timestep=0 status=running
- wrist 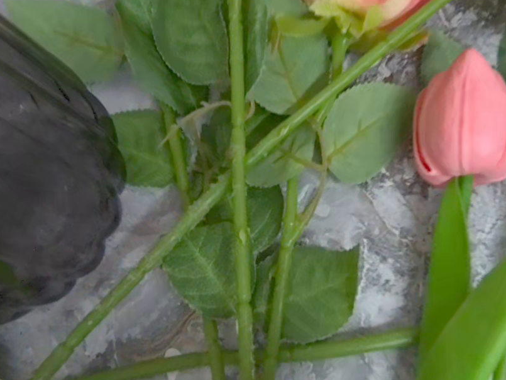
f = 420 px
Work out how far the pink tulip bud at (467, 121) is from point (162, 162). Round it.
Approx. 12cm.

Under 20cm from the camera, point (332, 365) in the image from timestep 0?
Yes.

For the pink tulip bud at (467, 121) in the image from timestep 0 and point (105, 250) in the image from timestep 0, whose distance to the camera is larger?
Point (105, 250) in the image from timestep 0.

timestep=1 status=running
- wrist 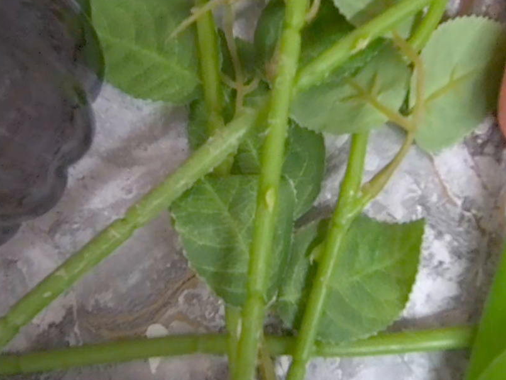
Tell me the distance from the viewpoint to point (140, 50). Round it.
Approx. 13cm.

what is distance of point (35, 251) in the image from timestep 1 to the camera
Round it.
Approx. 12cm.

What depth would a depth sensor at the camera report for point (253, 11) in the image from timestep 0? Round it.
Approx. 15cm.

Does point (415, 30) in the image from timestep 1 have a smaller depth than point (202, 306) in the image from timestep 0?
Yes.

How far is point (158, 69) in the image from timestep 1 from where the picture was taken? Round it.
Approx. 13cm.

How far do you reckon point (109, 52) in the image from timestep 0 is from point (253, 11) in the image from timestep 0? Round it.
Approx. 8cm.

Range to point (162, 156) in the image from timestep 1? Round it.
Approx. 13cm.

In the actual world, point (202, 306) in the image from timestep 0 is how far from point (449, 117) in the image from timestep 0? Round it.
Approx. 10cm.

